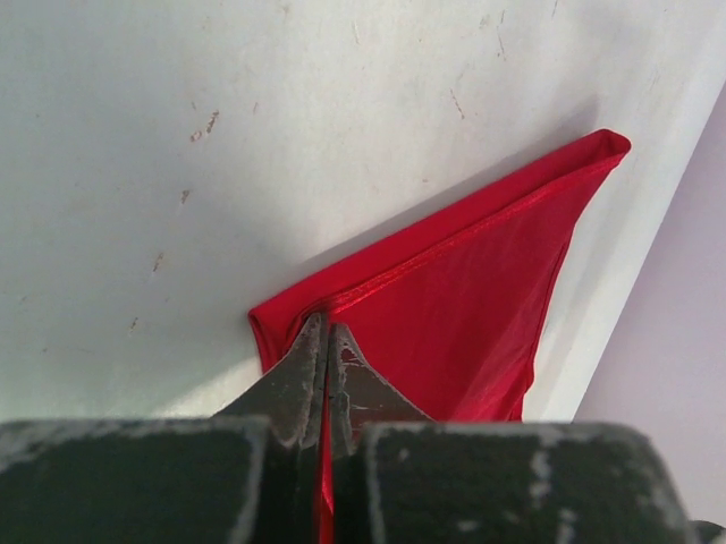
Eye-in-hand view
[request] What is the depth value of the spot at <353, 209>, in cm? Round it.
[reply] approx. 14cm
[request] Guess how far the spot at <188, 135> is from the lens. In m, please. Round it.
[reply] approx. 0.09m
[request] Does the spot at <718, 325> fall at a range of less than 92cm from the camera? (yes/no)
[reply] yes
